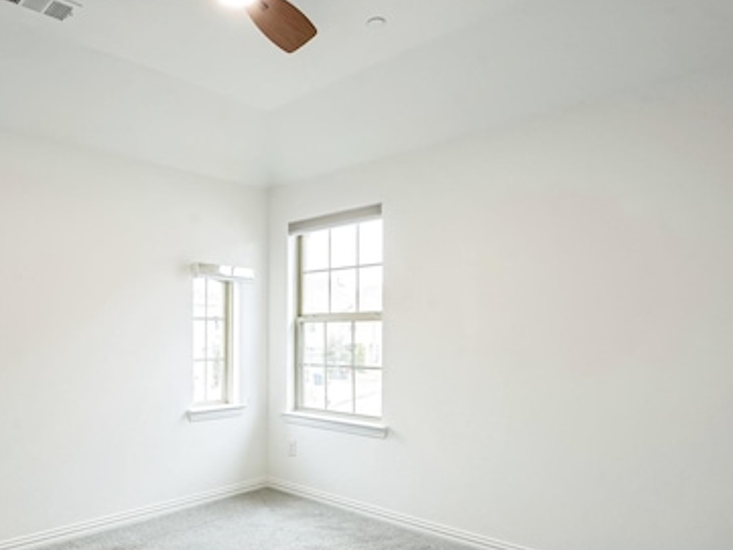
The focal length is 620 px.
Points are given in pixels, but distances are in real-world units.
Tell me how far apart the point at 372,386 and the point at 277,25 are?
2.45 m

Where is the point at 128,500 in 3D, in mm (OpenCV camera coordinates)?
(-1479, 1404, 3557)

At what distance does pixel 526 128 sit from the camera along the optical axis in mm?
3517

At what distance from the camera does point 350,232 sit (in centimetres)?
436

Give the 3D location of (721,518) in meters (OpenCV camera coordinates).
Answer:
(1.49, 1.05, 2.83)

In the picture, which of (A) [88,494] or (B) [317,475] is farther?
(B) [317,475]

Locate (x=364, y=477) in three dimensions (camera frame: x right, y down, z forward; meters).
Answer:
(-0.03, 1.33, 3.98)

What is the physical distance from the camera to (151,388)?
377 cm

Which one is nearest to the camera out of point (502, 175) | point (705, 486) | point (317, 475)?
point (705, 486)

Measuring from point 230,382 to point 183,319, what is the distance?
26.2 inches

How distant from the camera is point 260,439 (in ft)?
14.8

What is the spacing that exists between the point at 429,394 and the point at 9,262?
8.27 feet

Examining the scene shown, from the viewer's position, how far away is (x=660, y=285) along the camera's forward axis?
9.98ft

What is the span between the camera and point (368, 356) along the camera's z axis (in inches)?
165

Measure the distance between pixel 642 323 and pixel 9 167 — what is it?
3.30m

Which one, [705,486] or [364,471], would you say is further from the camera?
[364,471]

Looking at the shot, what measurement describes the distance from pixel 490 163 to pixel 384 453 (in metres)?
1.85

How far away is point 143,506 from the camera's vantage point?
3625 millimetres

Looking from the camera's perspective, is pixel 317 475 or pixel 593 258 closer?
pixel 593 258

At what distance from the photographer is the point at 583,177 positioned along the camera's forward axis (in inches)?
130

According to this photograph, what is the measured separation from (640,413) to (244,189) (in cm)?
290

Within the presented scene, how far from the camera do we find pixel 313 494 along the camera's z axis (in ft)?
13.8

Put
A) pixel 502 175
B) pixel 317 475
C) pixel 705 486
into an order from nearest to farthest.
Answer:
pixel 705 486
pixel 502 175
pixel 317 475
